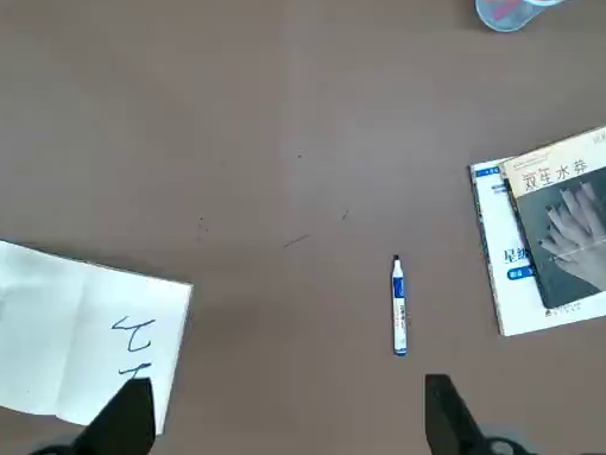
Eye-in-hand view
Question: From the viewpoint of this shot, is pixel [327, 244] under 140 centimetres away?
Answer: Yes.

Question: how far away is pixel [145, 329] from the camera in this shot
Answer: 62.7 centimetres.

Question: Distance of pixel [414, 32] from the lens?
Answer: 60.5 centimetres.

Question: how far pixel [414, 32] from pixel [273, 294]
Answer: 40.0 centimetres.

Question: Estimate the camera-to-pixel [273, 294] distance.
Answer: 62.8 centimetres.

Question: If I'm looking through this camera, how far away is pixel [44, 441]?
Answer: 64.4 centimetres.

